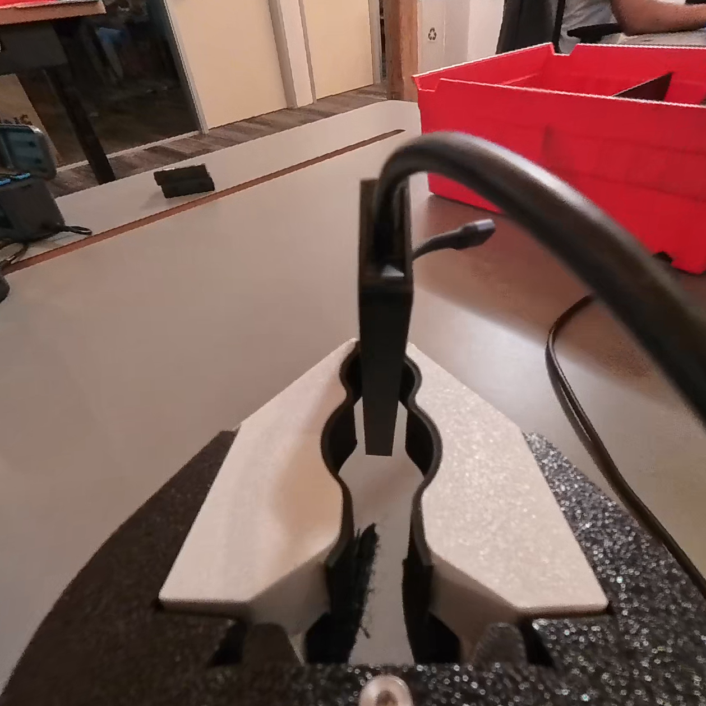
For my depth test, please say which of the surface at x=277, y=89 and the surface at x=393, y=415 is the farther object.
the surface at x=277, y=89
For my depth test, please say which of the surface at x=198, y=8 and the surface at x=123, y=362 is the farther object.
the surface at x=198, y=8
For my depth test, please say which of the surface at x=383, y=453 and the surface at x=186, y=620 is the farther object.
the surface at x=383, y=453
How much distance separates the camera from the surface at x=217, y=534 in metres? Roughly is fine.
0.07 meters
